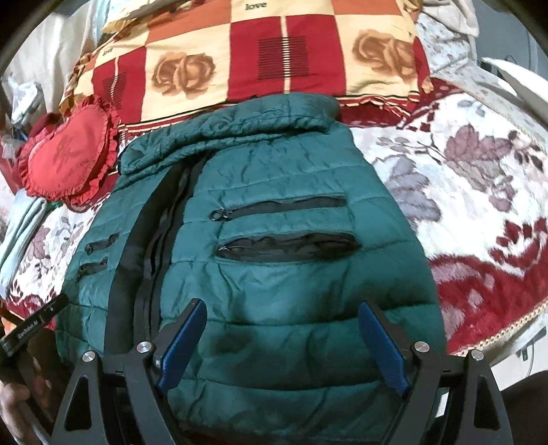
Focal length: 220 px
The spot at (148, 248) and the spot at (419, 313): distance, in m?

Close to 0.242 m.

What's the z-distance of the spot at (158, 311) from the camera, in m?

I'd say 0.147 m.

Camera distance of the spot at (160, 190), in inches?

Its depth is about 10.0 in.

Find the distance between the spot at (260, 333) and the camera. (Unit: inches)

5.0 in or so.

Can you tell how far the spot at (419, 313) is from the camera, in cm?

I'd say 10.0 cm.

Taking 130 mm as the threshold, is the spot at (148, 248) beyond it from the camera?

yes

